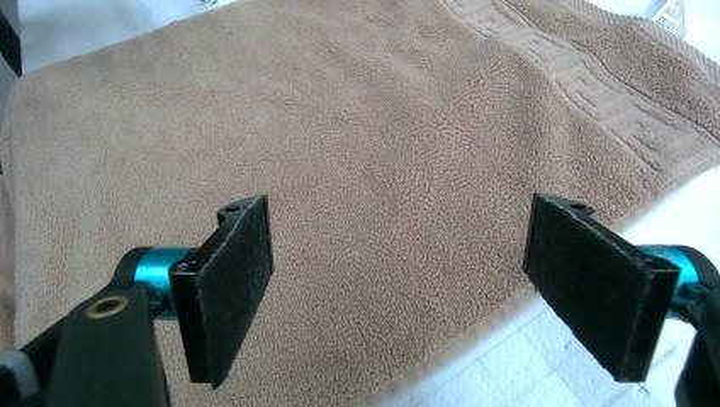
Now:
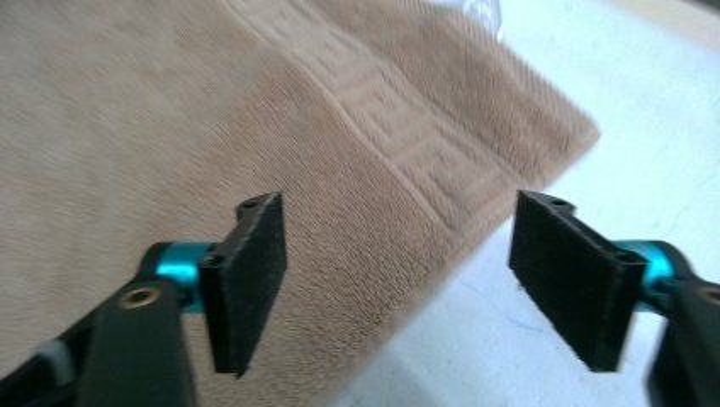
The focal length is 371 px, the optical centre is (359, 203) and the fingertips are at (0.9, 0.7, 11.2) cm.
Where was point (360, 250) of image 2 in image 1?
[584, 178]
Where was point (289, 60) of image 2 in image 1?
[509, 47]
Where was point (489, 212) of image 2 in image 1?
[691, 163]
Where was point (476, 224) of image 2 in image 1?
[681, 169]
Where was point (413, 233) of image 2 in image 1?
[628, 170]
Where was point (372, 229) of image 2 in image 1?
[595, 163]
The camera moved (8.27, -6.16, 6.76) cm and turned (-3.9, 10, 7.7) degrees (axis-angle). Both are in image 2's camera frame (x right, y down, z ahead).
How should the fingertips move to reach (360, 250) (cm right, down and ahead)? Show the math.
Same point in image 1: (584, 178)
Lens distortion: small
With the camera's turn undone = (584, 178) rotated by (3.9, -10, -7.7) degrees = (498, 132)
Parallax in x = 498 - 360 = 138 px
Pixels from centre = 498 - 359 = 139 px
Depth = (focal length · move right - pixels from centre · move ahead) / parallax = (371 · 8.27 - 139 · 6.76) / 138 = (3068.17 - 939.64) / 138 = 2128.53 / 138 = 15.4 cm
Right of the camera = (x - centre x) · depth / focal length = (360 - 359) · 15.4 / 371 = 0.0 cm
Down from the camera = (y - centre y) · depth / focal length = (250 - 203) · 15.4 / 371 = 2.0 cm
Offset = (right, down, depth) - fingertips = (0.0, 2.0, 15.4) - (0.9, 0.7, 11.2) = (-0.9, 1.3, 4.2) cm
Between the fingers? no
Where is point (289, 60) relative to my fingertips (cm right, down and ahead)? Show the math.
Same point in image 1: (509, 47)
Lens distortion: small
With the camera's turn undone = (509, 47) rotated by (3.9, -10, -7.7) degrees = (419, 11)
Parallax in x = 419 - 289 = 130 px
Pixels from centre = 419 - 359 = 60 px
Depth = (focal length · move right - pixels from centre · move ahead) / parallax = (371 · 8.27 - 60 · 6.76) / 130 = (3068.17 - 405.6) / 130 = 2662.57 / 130 = 20.5 cm
Right of the camera = (x - centre x) · depth / focal length = (289 - 359) · 20.5 / 371 = -3.9 cm
Down from the camera = (y - centre y) · depth / focal length = (60 - 203) · 20.5 / 371 = -7.9 cm
Offset = (right, down, depth) - fingertips = (-3.9, -7.9, 20.5) - (0.9, 0.7, 11.2) = (-4.8, -8.6, 9.3) cm
Between the fingers? no
